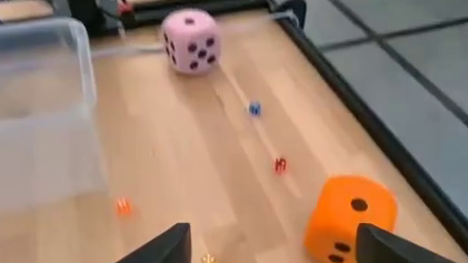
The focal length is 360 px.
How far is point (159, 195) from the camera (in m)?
0.47
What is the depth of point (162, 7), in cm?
73.9
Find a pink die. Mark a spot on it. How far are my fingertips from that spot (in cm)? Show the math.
Where the fingertips would meet: at (279, 239), depth ≈ 10.9 cm
Pink die: at (191, 40), depth ≈ 57.0 cm
Forward = object depth - fingertip depth = 57.0 - 10.9 = 46.1 cm
Right of the fingertips ≈ -9.4 cm
Down from the fingertips ≈ -23.5 cm
Distance = √(forward² + right² + down²) = √(46.1² + (-9.4)² + (-23.5)²) = 52.6 cm
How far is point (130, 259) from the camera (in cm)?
8.0
